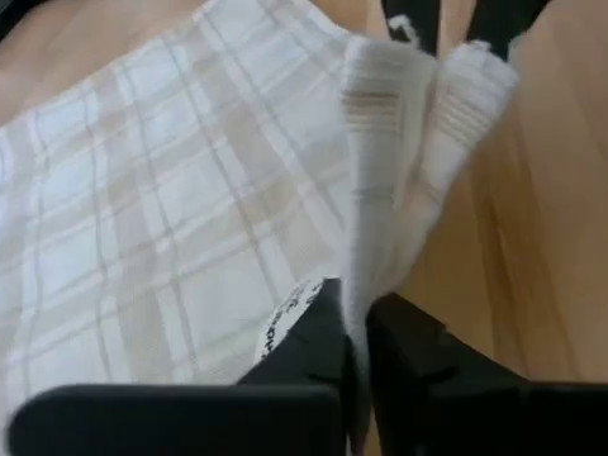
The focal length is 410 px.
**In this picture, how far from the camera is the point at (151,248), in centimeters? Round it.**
21 cm.

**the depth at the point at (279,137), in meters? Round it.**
0.23 m.

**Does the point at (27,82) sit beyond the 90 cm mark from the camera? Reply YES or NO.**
NO.

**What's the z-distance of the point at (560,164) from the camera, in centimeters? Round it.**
16 cm.

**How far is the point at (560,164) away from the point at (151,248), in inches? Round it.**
8 in.

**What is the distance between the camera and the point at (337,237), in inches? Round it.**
7 in.

